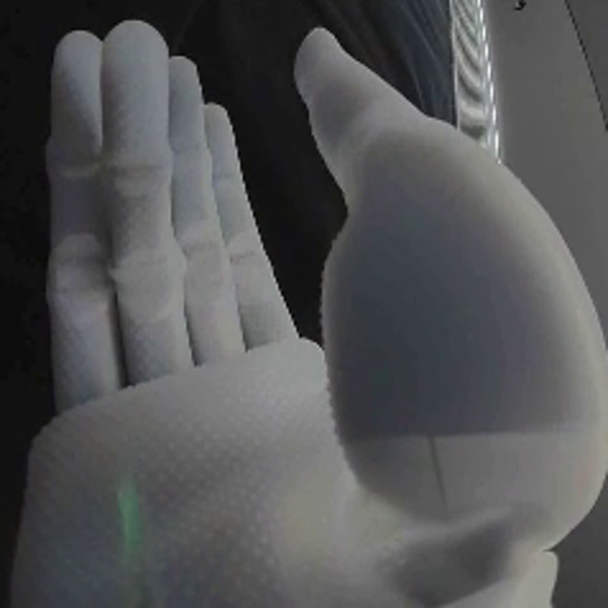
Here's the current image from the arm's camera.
(1) Give me the depth of the spot at pixel (174,21).
Solution: 519 millimetres
(2) Give me the depth of the spot at pixel (576,246).
Solution: 1134 millimetres
(3) Give me the depth of the spot at pixel (435,24).
Solution: 1545 millimetres
